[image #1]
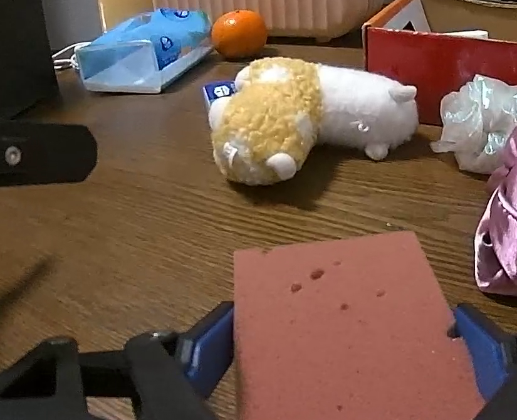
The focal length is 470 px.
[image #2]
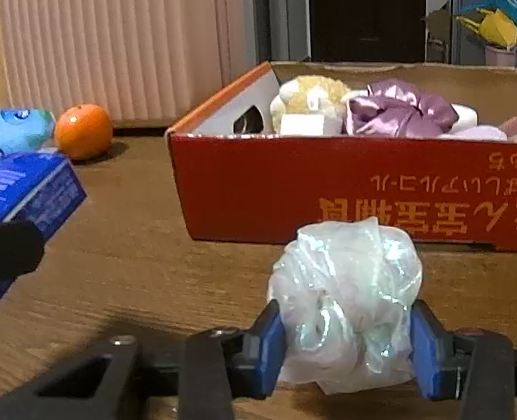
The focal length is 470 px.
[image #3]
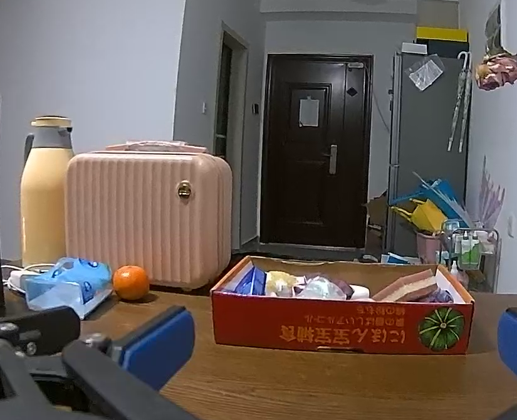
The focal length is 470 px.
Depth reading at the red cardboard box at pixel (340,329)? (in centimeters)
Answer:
55.2
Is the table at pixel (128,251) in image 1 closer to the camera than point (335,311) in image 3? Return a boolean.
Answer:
true
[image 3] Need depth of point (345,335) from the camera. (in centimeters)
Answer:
55.2
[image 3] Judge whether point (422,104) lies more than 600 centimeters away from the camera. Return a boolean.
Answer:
false
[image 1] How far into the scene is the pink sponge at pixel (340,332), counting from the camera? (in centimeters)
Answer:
12.5
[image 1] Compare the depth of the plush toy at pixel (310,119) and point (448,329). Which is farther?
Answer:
plush toy at pixel (310,119)
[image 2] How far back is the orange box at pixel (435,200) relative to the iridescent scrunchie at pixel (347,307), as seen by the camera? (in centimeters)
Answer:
11.4
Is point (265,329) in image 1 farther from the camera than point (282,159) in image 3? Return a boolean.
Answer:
false
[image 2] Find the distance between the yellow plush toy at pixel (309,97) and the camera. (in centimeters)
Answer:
33.1
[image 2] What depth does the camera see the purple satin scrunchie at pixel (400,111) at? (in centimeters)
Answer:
30.3
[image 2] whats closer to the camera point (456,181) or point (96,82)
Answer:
point (456,181)
